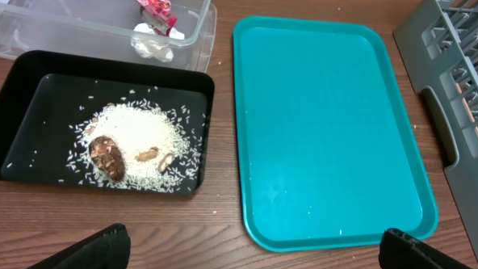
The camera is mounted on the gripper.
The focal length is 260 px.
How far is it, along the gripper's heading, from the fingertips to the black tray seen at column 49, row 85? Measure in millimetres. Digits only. 313
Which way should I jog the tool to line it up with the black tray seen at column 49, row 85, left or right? left
